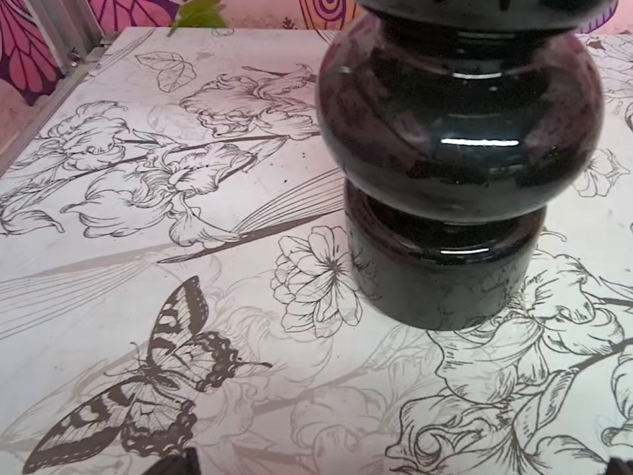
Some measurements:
**Report the depth value at the spot at [275, 219]. Give it in centimeters. Answer in a sentence.**
The distance between the lens and the spot at [275, 219] is 23.9 cm.

**Is the spot at [259, 414] nearer to the camera than the spot at [13, 296], or the other way round? Answer in a sentence.**
In the depth comparison of the spot at [13, 296] and the spot at [259, 414], the closer one is the spot at [259, 414].

**Where along the depth axis is the spot at [59, 158], counting from the camera (centimeters)? Answer in a sentence.**
The z-distance from the camera to the spot at [59, 158] is 29.4 cm.

**Tell me how far it is between the spot at [259, 414] and the spot at [275, 219]. Give it in centimeters. Answer in a sentence.**
distance from the spot at [259, 414] to the spot at [275, 219] is roughly 9.8 cm

**The spot at [616, 364] is how far from the camera (centimeters)? Answer in a sentence.**
Judging by eye, the spot at [616, 364] is 16.1 cm from the camera.

